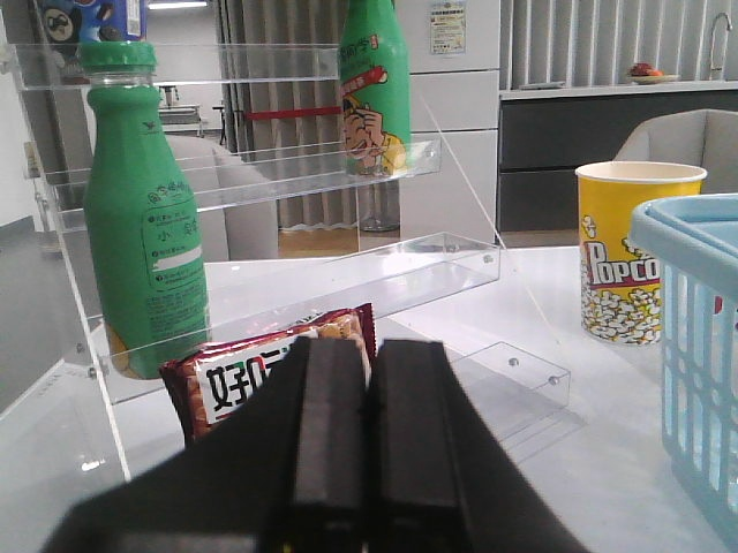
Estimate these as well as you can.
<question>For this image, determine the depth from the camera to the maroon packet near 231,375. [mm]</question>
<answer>336</answer>
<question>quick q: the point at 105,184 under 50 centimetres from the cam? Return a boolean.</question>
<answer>true</answer>
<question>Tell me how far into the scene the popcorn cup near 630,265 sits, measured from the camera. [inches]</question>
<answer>22.3</answer>
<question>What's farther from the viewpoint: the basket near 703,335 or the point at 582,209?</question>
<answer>point at 582,209</answer>
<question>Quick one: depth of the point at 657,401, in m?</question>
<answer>0.494</answer>
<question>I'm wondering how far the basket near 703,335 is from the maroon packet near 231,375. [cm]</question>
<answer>27.9</answer>
